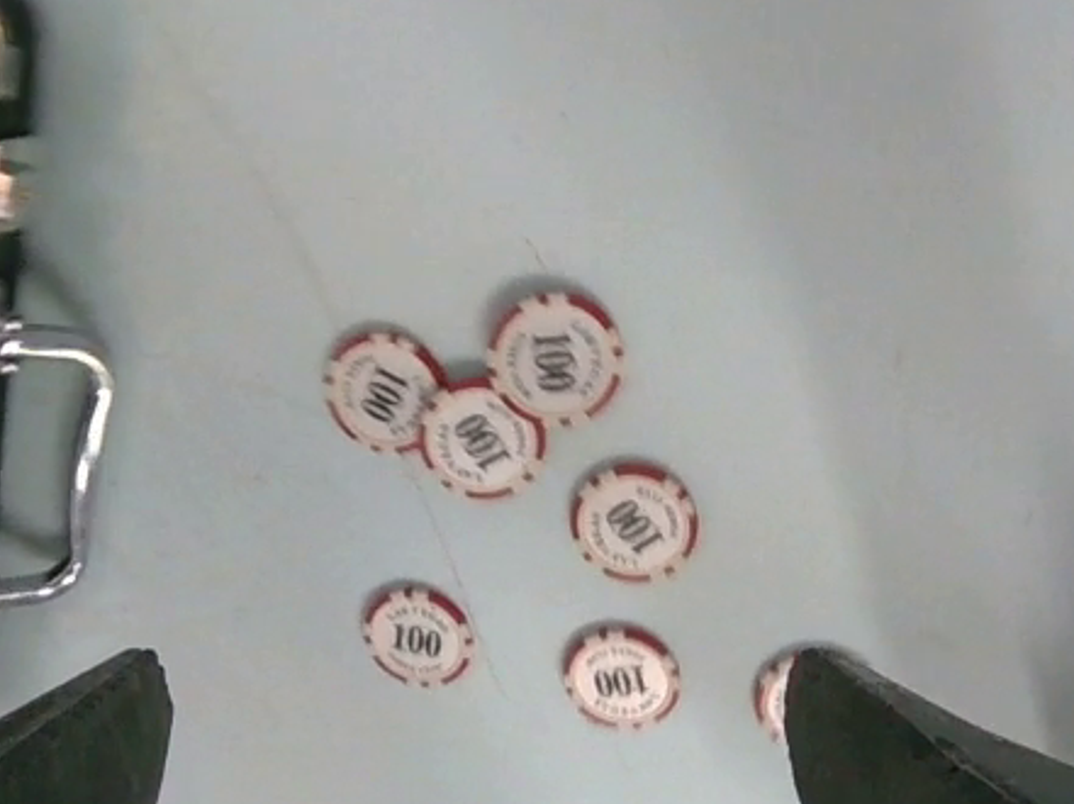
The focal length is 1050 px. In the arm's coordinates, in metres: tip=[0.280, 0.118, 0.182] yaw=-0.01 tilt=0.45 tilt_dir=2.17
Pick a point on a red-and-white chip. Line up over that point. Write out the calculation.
Red-and-white chip: at (556, 347)
Where the gripper would land: (646, 308)
Gap right in the picture ≈ -0.025 m
Gap up in the picture ≈ -0.012 m
Picture right, in the arm's axes = (cos(yaw), sin(yaw)) = (cos(-0.01), sin(-0.01)) = (1.000, -0.010)
Picture up, in the arm's axes = (-sin(yaw), cos(yaw)) = (0.010, 1.000)
Move = gap right × picture right + gap up × picture up = -0.025 × (1.000, -0.010) + (-0.012) × (0.010, 1.000) = (-0.025, -0.012) m
Target = tip + move = (0.280, 0.118) + (-0.025, -0.012) = (0.255, 0.106) m
Distance to move = √((-0.025)² + (-0.012)²) = 0.028 m
Lined up before moving (within 0.02 m)? 0.028 ≥ 0.02, so no
